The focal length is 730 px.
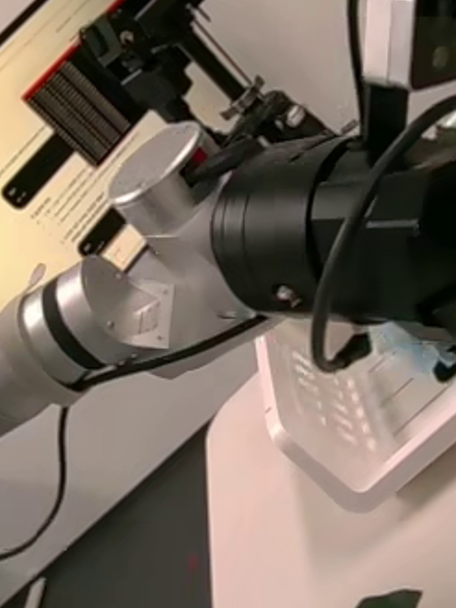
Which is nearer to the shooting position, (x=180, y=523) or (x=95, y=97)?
(x=95, y=97)

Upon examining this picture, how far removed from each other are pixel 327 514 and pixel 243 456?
0.205m

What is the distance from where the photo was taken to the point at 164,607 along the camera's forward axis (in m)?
2.332

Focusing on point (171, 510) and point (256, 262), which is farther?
point (171, 510)

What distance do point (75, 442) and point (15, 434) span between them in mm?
221

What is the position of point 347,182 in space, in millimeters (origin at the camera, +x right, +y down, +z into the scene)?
(48, -49, 288)

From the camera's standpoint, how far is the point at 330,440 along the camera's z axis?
0.667 metres

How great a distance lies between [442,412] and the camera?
0.645 meters

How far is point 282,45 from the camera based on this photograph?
6.840 feet

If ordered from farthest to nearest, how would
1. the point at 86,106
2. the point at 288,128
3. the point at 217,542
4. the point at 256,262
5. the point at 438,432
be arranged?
the point at 86,106 → the point at 288,128 → the point at 217,542 → the point at 438,432 → the point at 256,262

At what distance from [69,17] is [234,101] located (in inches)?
34.92

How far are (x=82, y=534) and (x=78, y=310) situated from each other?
288.6cm

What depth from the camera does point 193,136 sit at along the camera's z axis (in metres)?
0.388

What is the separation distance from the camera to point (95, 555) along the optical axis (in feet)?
9.628

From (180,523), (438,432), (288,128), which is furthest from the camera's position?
(180,523)

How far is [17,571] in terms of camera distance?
3161mm

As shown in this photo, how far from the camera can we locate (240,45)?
6.812ft

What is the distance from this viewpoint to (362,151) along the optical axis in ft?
0.987

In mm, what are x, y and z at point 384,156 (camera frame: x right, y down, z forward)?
(57, -54, 261)

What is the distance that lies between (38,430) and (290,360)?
2.233 metres

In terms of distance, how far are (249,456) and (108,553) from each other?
85.51 inches

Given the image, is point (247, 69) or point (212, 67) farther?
point (247, 69)

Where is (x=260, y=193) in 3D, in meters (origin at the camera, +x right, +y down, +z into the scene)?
(0.015, -0.051, 0.335)
